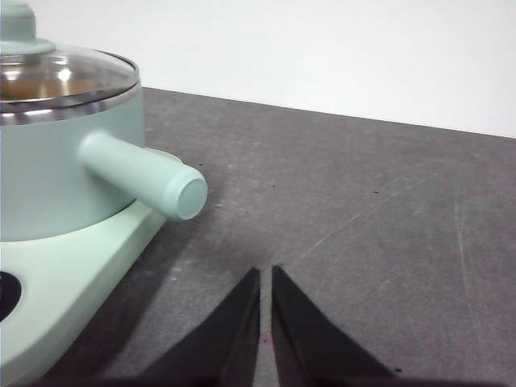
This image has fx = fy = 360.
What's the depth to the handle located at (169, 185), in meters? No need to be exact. 0.19 meters
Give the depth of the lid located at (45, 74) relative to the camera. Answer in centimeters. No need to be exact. 26 centimeters
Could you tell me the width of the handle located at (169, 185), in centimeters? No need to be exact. 3 centimeters
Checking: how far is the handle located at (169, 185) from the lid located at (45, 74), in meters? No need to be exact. 0.14 meters
